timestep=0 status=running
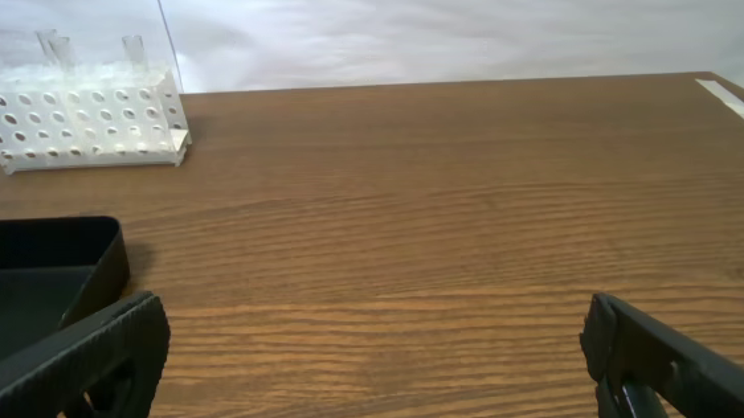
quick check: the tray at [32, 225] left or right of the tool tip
Left
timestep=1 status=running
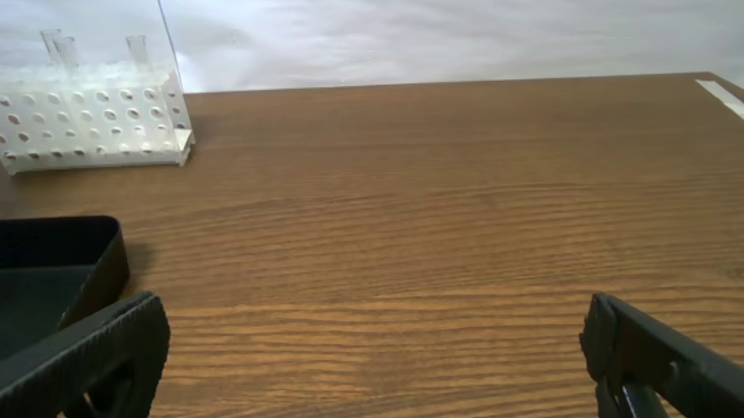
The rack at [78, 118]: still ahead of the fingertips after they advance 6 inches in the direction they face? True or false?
True
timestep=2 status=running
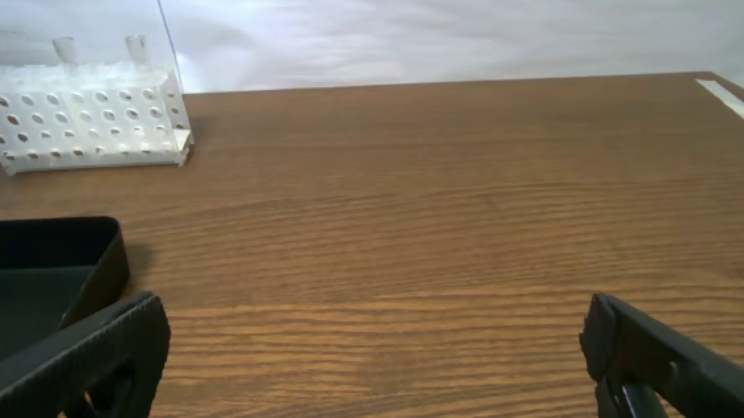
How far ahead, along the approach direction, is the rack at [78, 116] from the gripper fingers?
Around 12.4 inches
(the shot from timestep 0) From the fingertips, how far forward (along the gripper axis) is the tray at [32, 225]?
Around 7.2 inches
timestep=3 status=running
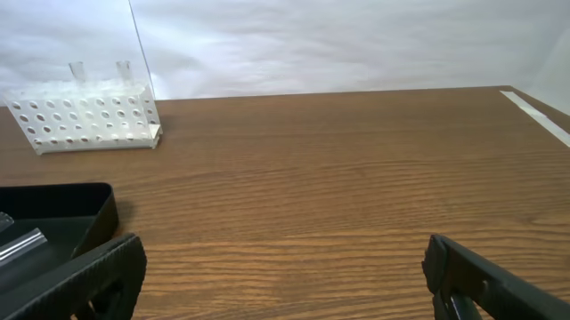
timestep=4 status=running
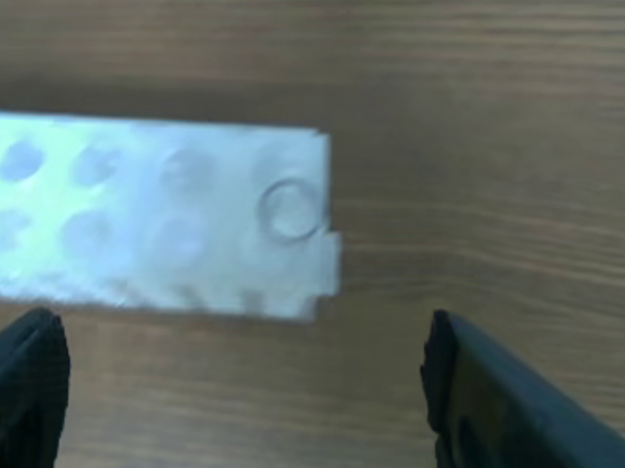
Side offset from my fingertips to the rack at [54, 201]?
Left: 2.5 inches
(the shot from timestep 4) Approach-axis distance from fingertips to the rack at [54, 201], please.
Around 3.6 inches
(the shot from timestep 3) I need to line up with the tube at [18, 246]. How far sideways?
Left: 10.6 inches
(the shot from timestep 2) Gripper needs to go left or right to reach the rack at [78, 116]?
Left
